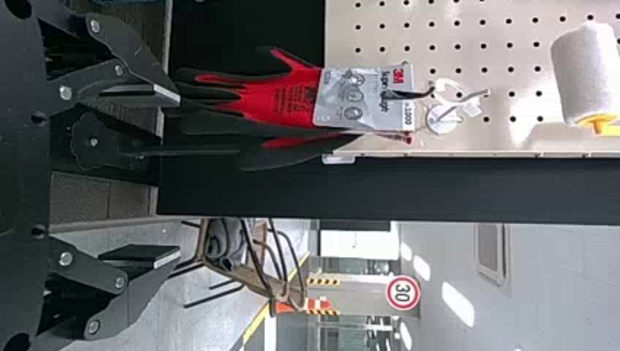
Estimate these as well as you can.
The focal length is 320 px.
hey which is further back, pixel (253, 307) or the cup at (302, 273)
This photo doesn't show any cup.

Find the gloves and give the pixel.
(278, 100)

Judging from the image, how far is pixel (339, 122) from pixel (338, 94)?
Best guess: 3.2 centimeters.

